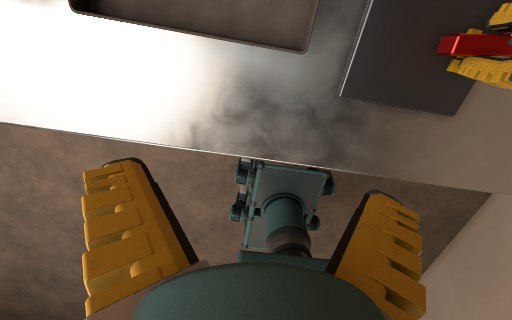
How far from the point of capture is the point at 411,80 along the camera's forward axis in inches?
12.53

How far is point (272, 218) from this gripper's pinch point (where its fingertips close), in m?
0.72

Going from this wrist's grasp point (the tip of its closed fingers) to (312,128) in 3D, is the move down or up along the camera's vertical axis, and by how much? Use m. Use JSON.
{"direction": "up", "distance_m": 0.076}

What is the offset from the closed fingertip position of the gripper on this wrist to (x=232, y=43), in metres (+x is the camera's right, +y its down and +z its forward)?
(-0.034, -0.189, 0.189)

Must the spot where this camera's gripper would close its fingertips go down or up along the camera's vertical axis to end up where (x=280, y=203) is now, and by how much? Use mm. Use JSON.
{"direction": "down", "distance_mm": 155}

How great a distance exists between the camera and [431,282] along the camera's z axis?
186.0cm

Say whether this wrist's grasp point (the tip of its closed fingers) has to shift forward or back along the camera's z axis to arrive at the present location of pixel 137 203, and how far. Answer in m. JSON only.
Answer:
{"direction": "back", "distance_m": 0.041}

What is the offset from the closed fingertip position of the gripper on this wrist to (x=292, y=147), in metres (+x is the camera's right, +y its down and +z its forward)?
(0.067, -0.043, 0.269)

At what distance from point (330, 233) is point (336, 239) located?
0.302 ft

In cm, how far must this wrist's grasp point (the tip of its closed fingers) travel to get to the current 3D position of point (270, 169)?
71.5

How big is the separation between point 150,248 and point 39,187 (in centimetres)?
205.7

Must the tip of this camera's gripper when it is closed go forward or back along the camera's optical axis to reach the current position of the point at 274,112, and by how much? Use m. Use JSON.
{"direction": "forward", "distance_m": 0.238}

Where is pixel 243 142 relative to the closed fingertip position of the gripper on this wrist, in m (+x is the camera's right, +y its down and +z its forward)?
(-0.022, -0.052, 0.264)

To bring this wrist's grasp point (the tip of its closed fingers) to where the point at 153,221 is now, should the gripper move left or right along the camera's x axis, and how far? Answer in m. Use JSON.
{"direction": "left", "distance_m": 0.034}

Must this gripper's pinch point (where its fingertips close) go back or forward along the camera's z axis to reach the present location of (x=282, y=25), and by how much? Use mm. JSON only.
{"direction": "forward", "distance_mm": 176}

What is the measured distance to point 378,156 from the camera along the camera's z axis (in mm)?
394

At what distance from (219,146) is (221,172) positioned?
1055 millimetres

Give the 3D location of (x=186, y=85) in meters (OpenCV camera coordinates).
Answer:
(-0.110, -0.118, 0.333)

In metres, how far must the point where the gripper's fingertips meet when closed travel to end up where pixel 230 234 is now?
1.70

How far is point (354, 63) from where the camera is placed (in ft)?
1.01
